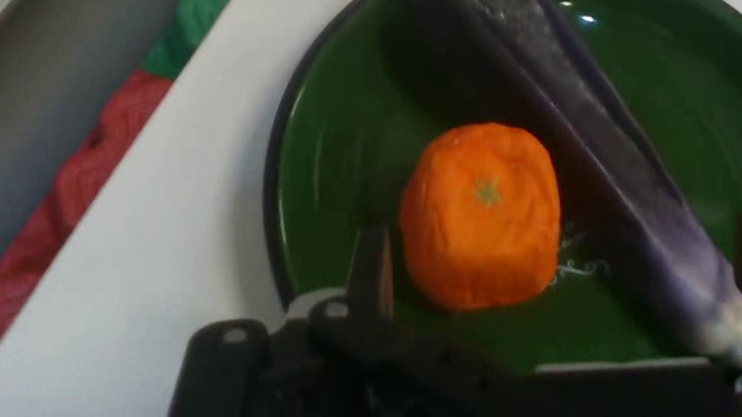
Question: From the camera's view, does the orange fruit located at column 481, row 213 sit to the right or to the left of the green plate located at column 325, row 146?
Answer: Right

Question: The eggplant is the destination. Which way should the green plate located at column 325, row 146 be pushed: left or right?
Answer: Right

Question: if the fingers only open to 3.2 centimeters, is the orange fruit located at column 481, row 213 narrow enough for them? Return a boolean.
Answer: False

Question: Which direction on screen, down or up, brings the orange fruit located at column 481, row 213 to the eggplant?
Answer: Up

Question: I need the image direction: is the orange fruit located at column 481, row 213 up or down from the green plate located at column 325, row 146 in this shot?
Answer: Down

